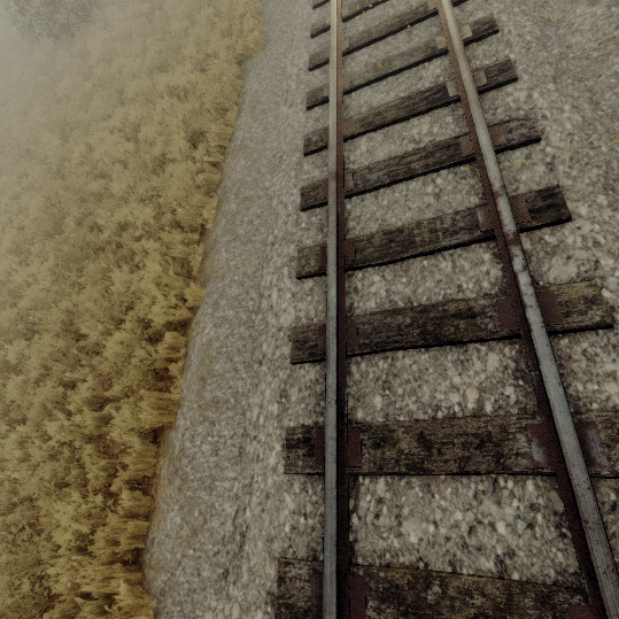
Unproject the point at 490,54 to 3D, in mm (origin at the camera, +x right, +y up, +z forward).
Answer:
(2118, 2983, 4537)

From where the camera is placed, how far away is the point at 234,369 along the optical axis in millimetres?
4006

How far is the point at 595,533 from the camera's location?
2.05 m

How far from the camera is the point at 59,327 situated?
6321 millimetres

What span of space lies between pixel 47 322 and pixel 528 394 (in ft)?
24.5

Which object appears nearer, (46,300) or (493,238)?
(493,238)

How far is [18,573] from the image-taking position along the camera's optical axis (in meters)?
3.96

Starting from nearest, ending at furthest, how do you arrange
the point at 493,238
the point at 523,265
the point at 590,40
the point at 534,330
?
the point at 534,330, the point at 523,265, the point at 493,238, the point at 590,40

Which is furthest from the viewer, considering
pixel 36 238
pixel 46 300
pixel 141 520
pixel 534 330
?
pixel 36 238

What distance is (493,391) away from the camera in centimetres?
279

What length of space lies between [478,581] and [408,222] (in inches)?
119

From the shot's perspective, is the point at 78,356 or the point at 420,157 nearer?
the point at 420,157

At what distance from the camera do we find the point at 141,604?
3130 millimetres

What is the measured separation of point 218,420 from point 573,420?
9.84 feet

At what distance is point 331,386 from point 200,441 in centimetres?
165

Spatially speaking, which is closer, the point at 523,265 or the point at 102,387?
the point at 523,265

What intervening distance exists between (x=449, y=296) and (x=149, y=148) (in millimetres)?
7067

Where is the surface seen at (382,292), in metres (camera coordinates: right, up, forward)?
(0.70, 0.16, 3.57)

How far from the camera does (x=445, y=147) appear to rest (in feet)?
13.3

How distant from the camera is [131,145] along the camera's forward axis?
309 inches

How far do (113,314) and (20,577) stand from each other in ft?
11.9

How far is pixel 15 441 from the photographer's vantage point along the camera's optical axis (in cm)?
524

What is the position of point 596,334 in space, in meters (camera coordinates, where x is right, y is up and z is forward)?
(2.05, -0.19, 2.72)
